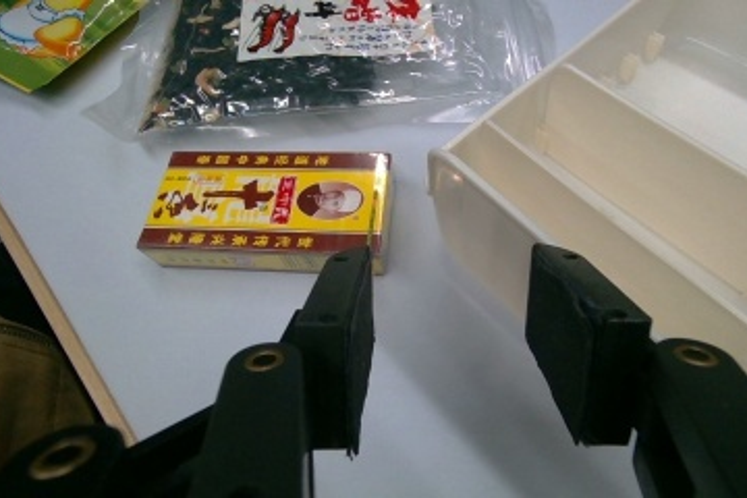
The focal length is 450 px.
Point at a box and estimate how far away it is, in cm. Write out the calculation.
Position in the image: (252, 210)
Edge pixels: (153, 207), (389, 213)
Apparent span = √((389 - 153)² + (213 - 207)²) = 236 px
Real span ≈ 12.0 cm
Distance from the camera = focal length × real span / apparent span = 450 × 12.0 / 236 = 22.9 cm
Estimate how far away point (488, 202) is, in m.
0.14
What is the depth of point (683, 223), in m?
0.20
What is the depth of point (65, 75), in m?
0.31
